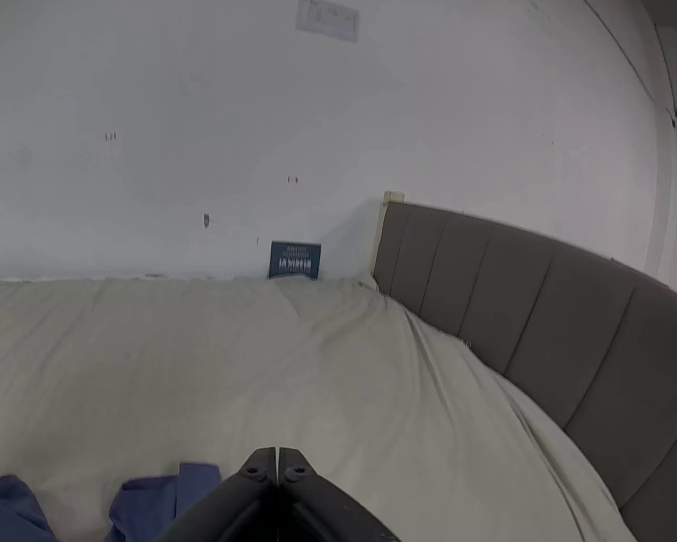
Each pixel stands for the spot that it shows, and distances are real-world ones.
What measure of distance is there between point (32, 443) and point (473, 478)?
547 mm

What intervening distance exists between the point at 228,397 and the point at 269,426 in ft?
0.259

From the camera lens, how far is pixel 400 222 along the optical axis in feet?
3.020

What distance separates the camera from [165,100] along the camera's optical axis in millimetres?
756

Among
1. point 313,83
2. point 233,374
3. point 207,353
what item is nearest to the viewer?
point 233,374

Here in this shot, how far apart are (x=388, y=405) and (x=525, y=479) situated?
22.9 cm

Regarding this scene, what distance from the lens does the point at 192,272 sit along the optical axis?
0.930 m

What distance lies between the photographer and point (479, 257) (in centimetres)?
60.0

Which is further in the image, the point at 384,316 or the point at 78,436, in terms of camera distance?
the point at 384,316

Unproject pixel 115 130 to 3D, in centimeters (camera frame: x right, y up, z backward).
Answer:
(-67.1, 48.6, -71.7)

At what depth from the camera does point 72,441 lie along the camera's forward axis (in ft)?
0.695

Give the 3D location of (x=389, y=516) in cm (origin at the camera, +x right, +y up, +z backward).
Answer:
(6.4, -24.3, -23.6)

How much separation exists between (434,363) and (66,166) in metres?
1.185

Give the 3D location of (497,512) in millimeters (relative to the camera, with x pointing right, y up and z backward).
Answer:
(201, -259, -241)

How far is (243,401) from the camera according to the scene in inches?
14.26

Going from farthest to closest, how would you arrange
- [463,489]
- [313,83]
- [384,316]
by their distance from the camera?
[313,83]
[384,316]
[463,489]

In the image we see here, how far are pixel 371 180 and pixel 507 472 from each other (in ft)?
3.186

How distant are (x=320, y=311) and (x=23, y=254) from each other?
3.524 feet

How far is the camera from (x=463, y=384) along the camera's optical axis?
0.465m

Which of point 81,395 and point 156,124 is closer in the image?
point 81,395

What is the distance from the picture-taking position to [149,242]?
2.791 feet

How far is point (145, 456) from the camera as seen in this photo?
0.773 ft
